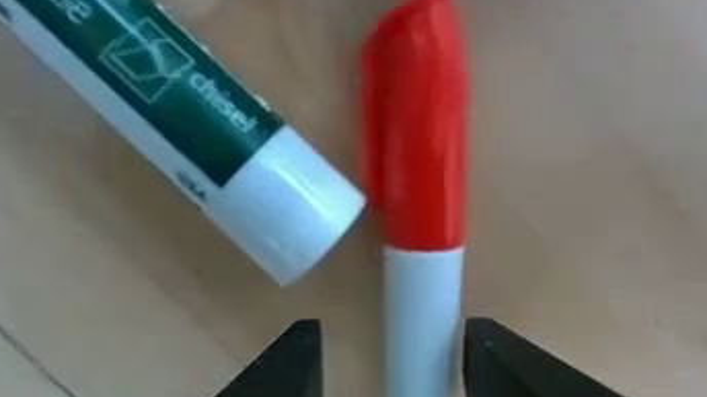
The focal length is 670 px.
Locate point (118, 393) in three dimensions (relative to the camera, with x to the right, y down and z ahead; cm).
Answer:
(-4.1, 3.4, 11.2)

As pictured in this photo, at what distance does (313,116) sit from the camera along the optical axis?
10.4 centimetres

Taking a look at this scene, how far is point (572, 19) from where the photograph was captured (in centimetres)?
10.1

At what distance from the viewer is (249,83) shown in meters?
0.103

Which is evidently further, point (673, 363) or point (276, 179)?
point (673, 363)

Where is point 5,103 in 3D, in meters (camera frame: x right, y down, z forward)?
(-0.055, -0.015, 0.105)

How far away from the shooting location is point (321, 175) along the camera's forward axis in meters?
0.090

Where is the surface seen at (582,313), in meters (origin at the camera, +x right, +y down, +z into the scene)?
(0.037, 0.019, 0.108)

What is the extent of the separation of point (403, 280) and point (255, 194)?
0.091 feet

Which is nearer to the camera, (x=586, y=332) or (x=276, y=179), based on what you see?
(x=276, y=179)

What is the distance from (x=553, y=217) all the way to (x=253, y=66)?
5.2cm

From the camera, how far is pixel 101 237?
0.354 ft

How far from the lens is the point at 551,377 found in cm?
8.4

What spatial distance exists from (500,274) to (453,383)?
0.019m

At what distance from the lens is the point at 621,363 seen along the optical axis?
0.109m

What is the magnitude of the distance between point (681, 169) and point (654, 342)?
2.8cm

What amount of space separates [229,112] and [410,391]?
0.052m

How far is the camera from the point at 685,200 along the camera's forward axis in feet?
0.344

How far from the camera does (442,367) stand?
10.5cm

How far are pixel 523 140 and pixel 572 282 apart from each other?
0.024 m
